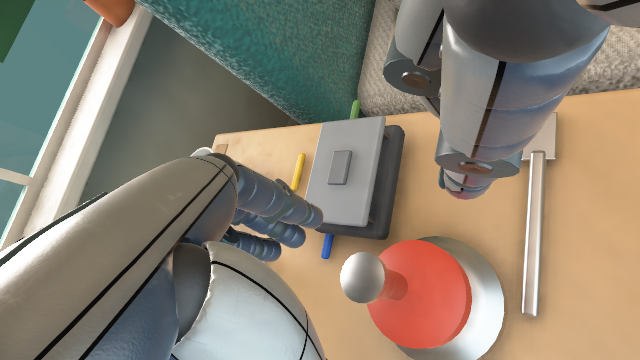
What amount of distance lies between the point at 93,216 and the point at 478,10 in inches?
3.02

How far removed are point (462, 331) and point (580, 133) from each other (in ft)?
0.723

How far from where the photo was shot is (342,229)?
0.428 m

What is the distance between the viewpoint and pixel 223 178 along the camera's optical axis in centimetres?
11.2

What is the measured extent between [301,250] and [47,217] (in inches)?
29.31

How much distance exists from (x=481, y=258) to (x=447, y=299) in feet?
0.256

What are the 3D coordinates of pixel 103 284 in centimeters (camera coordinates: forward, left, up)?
(6.1, 3.6, -1.7)

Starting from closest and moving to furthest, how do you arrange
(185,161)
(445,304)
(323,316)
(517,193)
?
(185,161) → (445,304) → (517,193) → (323,316)

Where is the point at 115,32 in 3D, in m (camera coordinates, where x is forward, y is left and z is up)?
(1.080, 0.607, 0.438)

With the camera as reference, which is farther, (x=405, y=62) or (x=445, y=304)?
(x=445, y=304)

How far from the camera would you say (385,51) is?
844 millimetres

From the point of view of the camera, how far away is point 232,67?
66.3cm

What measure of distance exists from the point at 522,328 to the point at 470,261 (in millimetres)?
70

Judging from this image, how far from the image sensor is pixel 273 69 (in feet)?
2.225

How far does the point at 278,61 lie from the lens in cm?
67.2

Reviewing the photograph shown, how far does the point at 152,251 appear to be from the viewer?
72mm

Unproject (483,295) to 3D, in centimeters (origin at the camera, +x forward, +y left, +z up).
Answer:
(32.7, -14.7, -10.4)

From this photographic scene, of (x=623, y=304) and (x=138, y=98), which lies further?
(x=138, y=98)

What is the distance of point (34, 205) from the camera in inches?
38.00

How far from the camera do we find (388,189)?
41.4cm

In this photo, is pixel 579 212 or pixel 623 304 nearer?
pixel 623 304

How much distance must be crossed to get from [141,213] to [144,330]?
2.6 centimetres

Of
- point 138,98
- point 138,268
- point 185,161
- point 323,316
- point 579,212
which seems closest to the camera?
point 138,268
